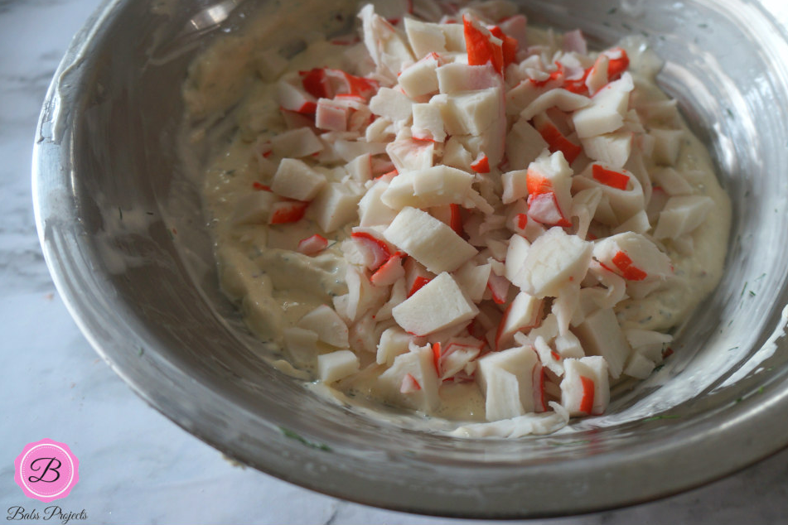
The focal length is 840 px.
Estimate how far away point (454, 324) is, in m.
0.226
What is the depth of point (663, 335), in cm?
23.6
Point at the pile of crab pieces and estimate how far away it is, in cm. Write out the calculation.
Location: (479, 208)
Edge pixels: (316, 69), (658, 363)
Apparent size = sqrt((658 - 316)^2 + (363 - 69)^2) = 451 px
Real size ≈ 13.1 cm
Distance from the camera = focal length * real size / apparent size = 840 * 13.1 / 451 = 24.4 cm
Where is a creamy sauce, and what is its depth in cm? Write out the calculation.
Location: (321, 275)
Edge pixels: (189, 112), (683, 318)
Apparent size = sqrt((683 - 189)^2 + (318 - 112)^2) = 535 px
Real size ≈ 16.2 cm
Distance from the camera = focal length * real size / apparent size = 840 * 16.2 / 535 = 25.4 cm
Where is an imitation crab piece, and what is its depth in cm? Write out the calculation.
Location: (427, 241)
Edge pixels: (391, 222), (466, 260)
Apparent size = sqrt((466 - 391)^2 + (260 - 222)^2) = 84 px
Real size ≈ 2.3 cm
Distance from the camera = focal length * real size / apparent size = 840 * 2.3 / 84 = 23.0 cm
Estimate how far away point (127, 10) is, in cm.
24.3
